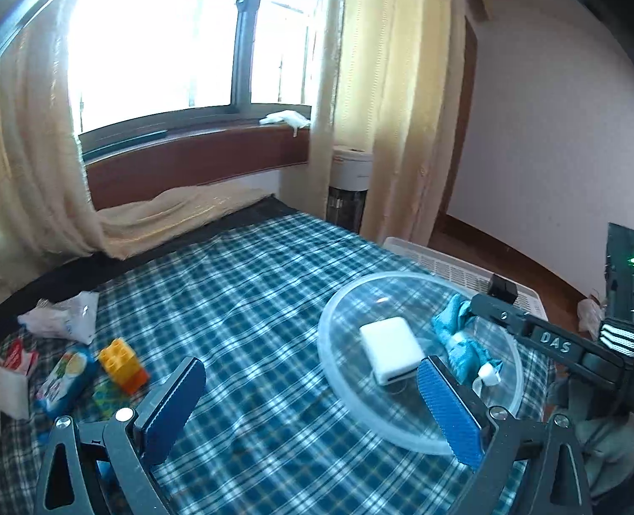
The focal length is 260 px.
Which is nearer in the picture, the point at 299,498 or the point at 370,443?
the point at 299,498

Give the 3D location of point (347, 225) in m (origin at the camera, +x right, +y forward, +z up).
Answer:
(0.085, 0.717, 0.088)

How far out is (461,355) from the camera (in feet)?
0.701

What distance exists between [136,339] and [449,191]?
8.750 ft

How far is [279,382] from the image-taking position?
213mm

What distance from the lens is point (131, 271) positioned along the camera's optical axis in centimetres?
32.3

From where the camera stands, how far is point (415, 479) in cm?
13.6

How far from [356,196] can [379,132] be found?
331 mm

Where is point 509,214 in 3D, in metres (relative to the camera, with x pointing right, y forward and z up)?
(1.842, 1.969, 0.463)

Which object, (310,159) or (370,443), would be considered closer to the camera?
(370,443)

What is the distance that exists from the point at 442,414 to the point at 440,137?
4.311 feet

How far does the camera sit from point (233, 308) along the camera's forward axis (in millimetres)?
282

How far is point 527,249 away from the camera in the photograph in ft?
6.332

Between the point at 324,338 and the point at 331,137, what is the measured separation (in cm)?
49.3

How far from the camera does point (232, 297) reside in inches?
11.84

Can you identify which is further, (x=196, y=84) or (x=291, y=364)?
(x=196, y=84)

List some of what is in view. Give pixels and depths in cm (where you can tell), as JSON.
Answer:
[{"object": "snack packet", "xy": [65, 383]}, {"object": "clear plastic bowl", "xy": [340, 386]}, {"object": "white wrapper", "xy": [65, 318]}, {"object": "yellow-orange block", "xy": [122, 364], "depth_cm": 16.2}, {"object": "green block", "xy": [107, 401], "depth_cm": 14.6}, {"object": "white sponge", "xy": [390, 348], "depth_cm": 21.9}]

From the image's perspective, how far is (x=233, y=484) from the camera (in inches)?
4.98
